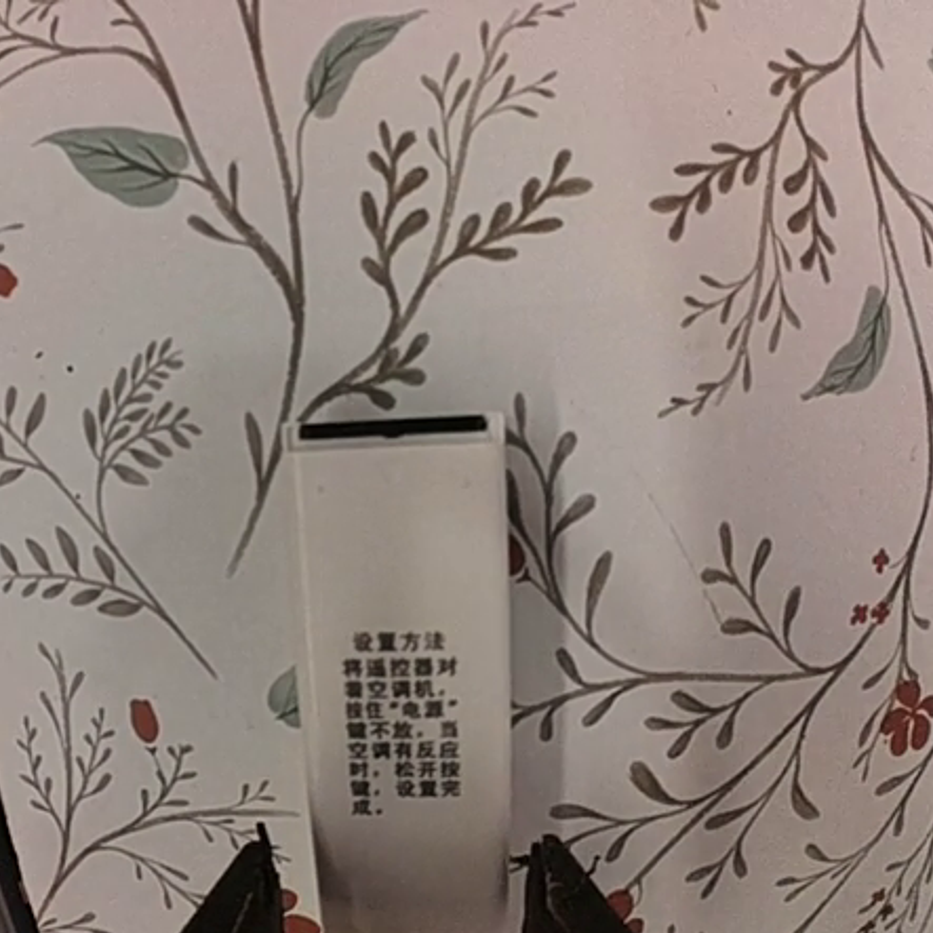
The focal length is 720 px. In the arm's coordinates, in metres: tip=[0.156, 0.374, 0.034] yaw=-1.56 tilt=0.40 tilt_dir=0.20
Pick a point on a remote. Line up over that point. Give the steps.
Remote: at (399, 611)
Going straight down, the gripper lands at: (400, 868)
Gap right in the image ≈ 0.001 m
Gap up in the image ≈ 0.038 m
Image right, in the arm's axes = (cos(yaw), sin(yaw)) = (cos(-1.56), sin(-1.56)) = (0.011, -1.000)
Image up, in the arm's axes = (-sin(yaw), cos(yaw)) = (1.000, 0.011)
Move = gap right × image right + gap up × image up = 0.001 × (0.011, -1.000) + 0.038 × (1.000, 0.011) = (0.038, -0.001) m
Target = tip + move = (0.156, 0.374) + (0.038, -0.001) = (0.194, 0.373) m
Distance to move = √(0.038² + (-0.001)²) = 0.038 m
Lined up already (within 0.02 m)? 0.038 ≥ 0.02, so no
